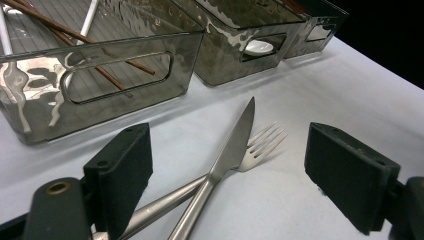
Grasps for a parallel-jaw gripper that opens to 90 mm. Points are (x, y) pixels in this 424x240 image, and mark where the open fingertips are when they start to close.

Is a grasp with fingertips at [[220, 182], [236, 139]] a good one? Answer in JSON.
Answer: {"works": false, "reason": "too_narrow"}

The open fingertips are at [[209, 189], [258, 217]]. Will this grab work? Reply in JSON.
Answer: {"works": false, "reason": "finger_hits_object"}

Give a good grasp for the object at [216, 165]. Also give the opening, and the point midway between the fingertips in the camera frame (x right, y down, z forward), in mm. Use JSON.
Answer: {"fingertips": [[213, 140], [253, 165]], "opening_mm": 44, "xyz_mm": [20, 30, 203]}

